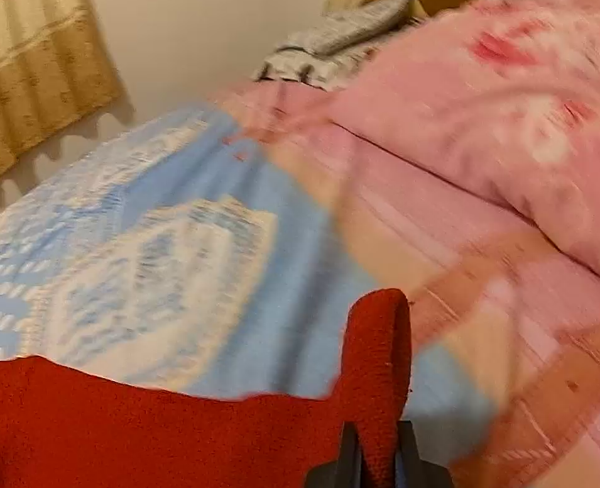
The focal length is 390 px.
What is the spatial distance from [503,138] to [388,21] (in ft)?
2.459

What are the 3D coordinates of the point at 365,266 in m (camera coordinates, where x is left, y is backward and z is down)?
(-0.050, -0.291, 0.017)

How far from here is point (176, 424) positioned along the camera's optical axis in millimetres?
210

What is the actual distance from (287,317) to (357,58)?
2.595 feet

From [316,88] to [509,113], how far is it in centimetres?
64.0

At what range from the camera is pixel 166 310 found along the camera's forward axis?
1.046 feet

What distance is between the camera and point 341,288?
0.910ft

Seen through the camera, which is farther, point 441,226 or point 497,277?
point 441,226

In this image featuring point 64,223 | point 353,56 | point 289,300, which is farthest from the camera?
point 353,56

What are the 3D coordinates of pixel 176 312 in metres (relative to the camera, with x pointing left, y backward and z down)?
(0.107, -0.313, 0.053)

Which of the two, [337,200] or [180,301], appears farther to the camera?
[337,200]

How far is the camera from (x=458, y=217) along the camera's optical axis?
31.9cm

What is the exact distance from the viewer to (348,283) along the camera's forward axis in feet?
0.919

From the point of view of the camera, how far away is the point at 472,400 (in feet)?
0.572

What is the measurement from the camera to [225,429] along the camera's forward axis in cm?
19.7

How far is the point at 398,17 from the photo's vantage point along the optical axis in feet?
2.831

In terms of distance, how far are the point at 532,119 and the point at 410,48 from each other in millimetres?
263
